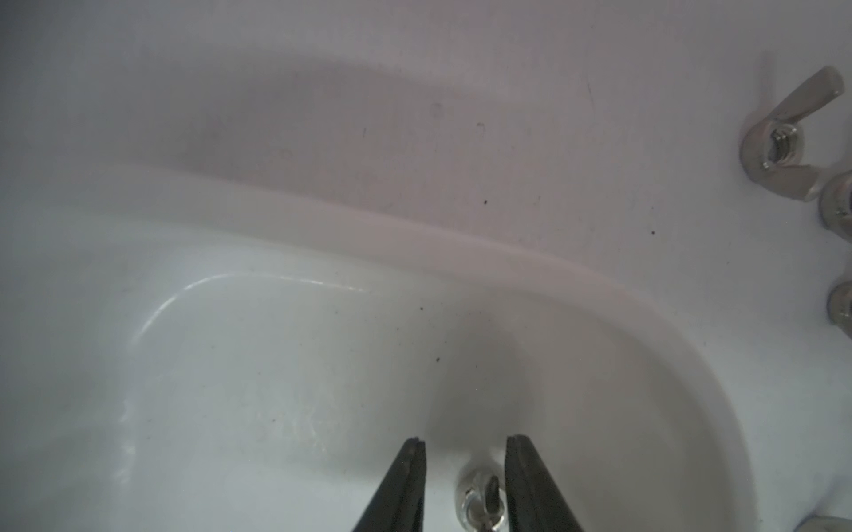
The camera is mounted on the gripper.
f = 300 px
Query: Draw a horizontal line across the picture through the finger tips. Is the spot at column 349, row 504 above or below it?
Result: below
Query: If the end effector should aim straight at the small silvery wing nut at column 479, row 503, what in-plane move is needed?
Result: right 1.0 cm, down 2.4 cm
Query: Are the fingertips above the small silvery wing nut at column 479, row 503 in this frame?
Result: yes
